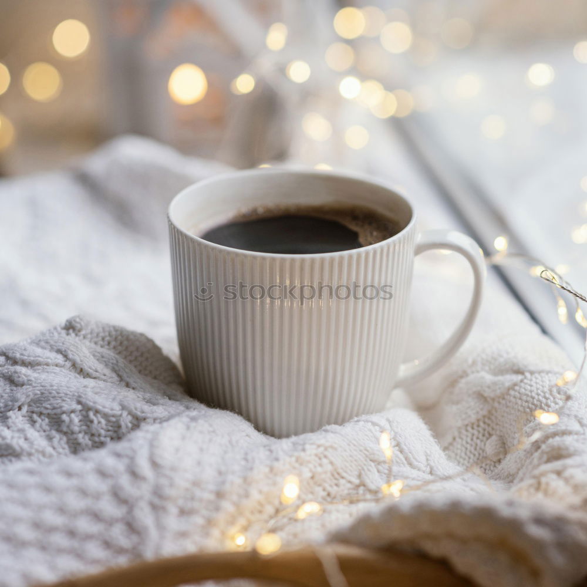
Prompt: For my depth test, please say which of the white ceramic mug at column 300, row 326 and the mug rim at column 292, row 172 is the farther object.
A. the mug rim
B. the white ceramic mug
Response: A

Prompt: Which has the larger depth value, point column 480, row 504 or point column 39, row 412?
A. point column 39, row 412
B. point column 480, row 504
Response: A

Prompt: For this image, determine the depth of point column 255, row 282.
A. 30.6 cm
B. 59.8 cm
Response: A

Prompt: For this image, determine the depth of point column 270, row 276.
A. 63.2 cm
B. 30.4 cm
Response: B

